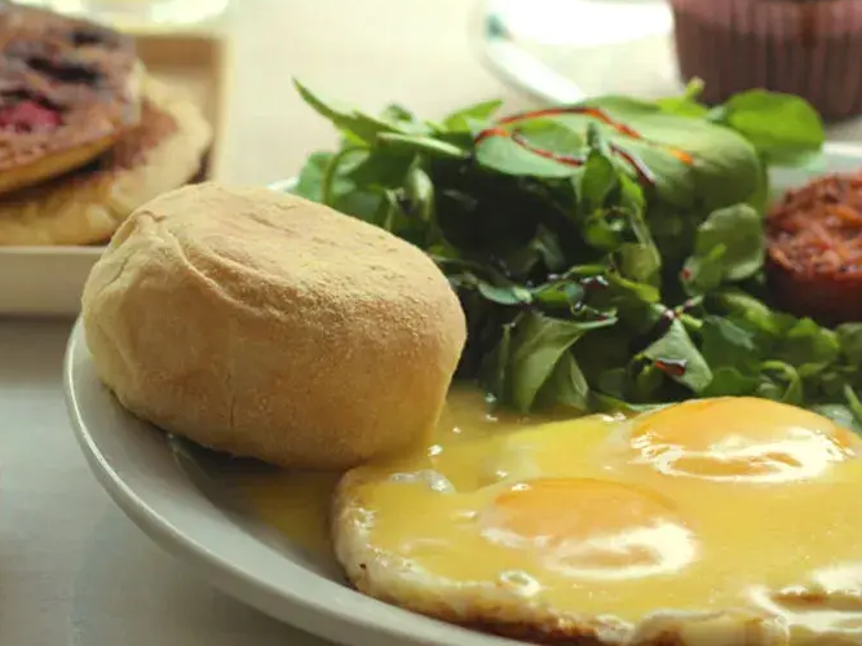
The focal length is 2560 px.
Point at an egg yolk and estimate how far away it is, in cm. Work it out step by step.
Position in the image: (591, 527)
Opposite edges: (482, 512), (694, 543)
Size in the image = sqrt((694 - 482)^2 + (543 - 512)^2) = 214 px
True size: about 4.1 cm
Depth = focal length * true size / size in the image = 2560 * 4.1 / 214 = 49.0 cm
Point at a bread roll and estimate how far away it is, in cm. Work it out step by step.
Position in the image: (272, 328)
Opposite edges: (88, 282), (452, 370)
Size in the image = sqrt((452 - 88)^2 + (370 - 282)^2) = 374 px
True size: about 7.7 cm
Depth = focal length * true size / size in the image = 2560 * 7.7 / 374 = 52.7 cm
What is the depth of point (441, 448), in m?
0.535
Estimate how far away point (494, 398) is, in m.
0.568
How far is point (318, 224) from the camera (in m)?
0.557
